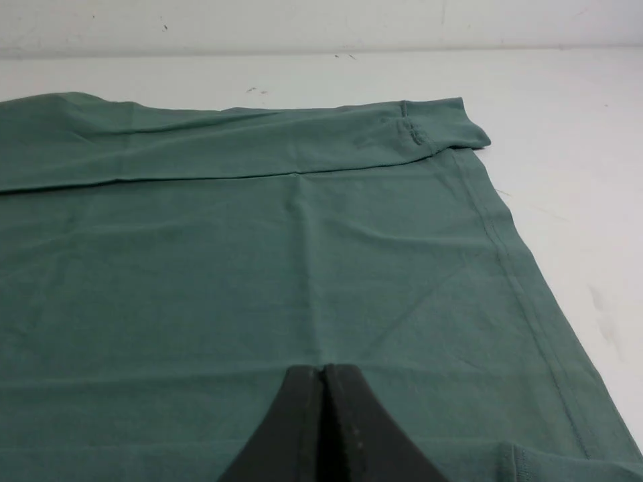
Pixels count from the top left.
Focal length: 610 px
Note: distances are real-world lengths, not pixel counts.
direct distance the point at (436, 428)–the point at (603, 276)	172 mm
direct distance the point at (429, 181)–the point at (169, 296)	229 mm
direct distance the point at (448, 309)–the point at (592, 64)	490 mm
the point at (429, 181) depth beyond the point at (603, 276)	97 mm
how much farther the point at (568, 130) is than the point at (169, 296)	196 mm
